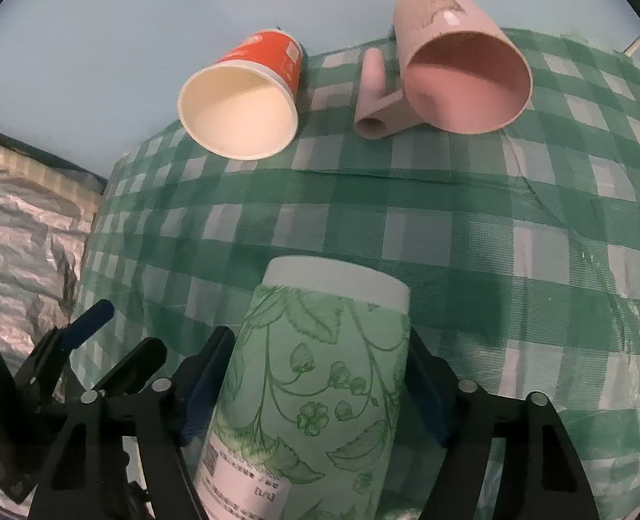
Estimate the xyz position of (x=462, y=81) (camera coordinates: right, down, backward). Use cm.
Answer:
(9.7, -12.1, -13.6)

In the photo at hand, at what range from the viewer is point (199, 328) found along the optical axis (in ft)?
0.585

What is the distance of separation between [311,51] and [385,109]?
0.153 metres

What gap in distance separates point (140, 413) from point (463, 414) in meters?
0.095

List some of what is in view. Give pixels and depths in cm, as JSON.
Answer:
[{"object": "red paper cup", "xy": [242, 105], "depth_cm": 20.3}, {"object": "green floral paper cup", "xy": [317, 386], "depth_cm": 6.9}, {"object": "handle", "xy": [373, 77], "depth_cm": 15.6}]

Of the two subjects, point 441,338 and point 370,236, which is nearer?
point 441,338

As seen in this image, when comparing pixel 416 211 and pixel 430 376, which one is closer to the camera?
pixel 430 376

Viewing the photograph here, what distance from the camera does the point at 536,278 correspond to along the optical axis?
0.334ft

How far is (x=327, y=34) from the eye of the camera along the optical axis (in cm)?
19.1

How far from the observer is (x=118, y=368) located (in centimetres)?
10.2

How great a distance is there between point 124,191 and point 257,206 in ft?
0.950

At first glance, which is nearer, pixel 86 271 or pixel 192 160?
pixel 192 160

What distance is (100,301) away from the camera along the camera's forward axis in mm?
167

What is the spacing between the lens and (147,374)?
116 millimetres

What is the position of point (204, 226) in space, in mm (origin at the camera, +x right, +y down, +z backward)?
(-93, -27, -204)

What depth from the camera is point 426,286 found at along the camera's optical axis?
12.6 cm

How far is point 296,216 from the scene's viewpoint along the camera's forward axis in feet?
0.554

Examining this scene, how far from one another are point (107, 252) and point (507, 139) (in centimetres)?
44.9
